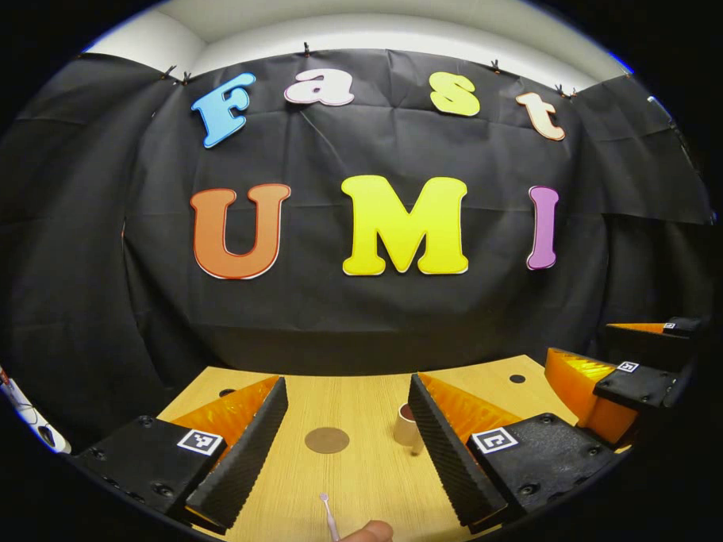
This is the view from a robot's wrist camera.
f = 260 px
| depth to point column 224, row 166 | 24.3 inches |
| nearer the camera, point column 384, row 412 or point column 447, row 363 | point column 384, row 412 |
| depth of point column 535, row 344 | 26.5 inches |
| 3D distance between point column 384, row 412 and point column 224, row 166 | 33.7 inches |
